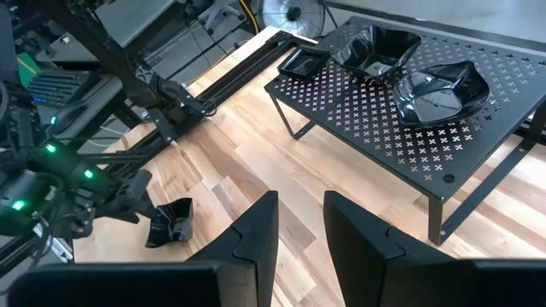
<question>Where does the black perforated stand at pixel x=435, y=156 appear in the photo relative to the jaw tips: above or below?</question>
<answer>Above</answer>
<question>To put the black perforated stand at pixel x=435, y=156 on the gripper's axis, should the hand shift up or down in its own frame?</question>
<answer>Down</answer>
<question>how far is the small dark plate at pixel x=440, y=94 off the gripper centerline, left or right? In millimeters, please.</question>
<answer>Right: 161 millimeters</answer>
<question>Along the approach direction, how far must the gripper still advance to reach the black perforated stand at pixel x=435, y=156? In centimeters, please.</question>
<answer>17.2 centimeters</answer>
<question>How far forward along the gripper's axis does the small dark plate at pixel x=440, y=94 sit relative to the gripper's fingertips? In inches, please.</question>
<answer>7.8 inches</answer>
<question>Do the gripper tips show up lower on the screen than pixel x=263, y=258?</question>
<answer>No</answer>
